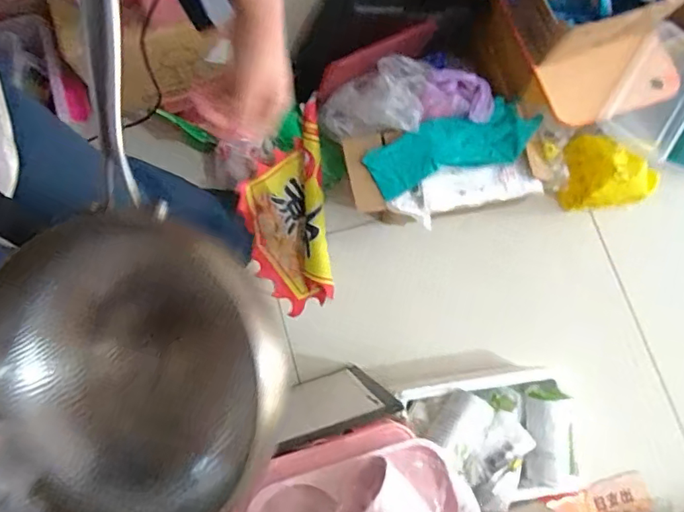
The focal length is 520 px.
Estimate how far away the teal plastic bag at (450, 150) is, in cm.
111.0
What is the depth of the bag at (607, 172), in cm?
118.0
